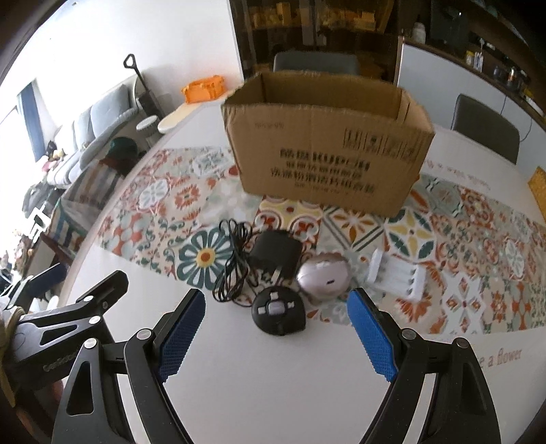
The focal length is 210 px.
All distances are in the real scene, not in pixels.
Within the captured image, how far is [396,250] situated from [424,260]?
46 mm

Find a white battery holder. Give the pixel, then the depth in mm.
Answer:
(396, 277), 216 mm

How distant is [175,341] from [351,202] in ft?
0.850

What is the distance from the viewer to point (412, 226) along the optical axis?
263 mm

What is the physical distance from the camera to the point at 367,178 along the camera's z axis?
0.227 metres

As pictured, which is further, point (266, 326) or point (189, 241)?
point (189, 241)

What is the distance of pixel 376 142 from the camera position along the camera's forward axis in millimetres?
182

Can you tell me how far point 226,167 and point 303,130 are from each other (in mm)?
209

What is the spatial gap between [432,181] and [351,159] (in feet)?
0.765

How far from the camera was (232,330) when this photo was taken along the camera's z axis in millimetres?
215

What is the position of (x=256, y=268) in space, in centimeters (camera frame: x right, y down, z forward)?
(-2.4, 4.1, 25.3)

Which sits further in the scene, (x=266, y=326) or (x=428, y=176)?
(x=428, y=176)

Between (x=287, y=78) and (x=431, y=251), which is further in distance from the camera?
(x=287, y=78)

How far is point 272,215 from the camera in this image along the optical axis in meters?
0.296

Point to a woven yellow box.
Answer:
(539, 191)

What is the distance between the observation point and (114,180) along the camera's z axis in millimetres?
437

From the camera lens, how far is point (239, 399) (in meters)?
0.171

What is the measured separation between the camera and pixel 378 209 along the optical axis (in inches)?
10.42

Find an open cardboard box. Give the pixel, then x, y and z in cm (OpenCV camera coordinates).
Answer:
(328, 150), at (5.7, -9.2, 21.2)

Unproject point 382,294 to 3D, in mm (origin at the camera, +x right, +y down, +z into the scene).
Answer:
(125, 69, 218)

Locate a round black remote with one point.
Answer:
[278, 309]
